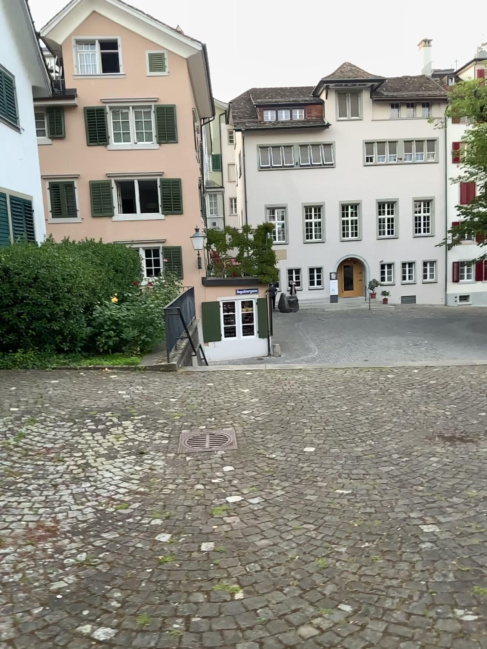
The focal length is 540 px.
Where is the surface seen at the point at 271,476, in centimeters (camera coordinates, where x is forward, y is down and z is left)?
(438, 125, -22)

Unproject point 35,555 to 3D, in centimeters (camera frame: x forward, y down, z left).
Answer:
(314, 135, 122)

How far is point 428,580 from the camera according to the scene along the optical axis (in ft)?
9.07

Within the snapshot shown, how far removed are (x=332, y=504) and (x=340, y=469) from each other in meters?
0.72

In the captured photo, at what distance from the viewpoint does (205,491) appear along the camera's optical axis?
13.4ft

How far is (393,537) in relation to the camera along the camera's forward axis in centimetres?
324

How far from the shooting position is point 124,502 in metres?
3.91

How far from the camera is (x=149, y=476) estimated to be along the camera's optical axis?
14.5 feet

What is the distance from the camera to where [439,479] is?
13.6 feet

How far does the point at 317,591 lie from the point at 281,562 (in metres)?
0.33

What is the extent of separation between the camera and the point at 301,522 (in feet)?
11.5

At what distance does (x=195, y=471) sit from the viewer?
4.53 m

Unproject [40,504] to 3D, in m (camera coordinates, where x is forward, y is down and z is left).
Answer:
(3.87, 1.30, 1.46)

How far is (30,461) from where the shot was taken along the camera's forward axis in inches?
184
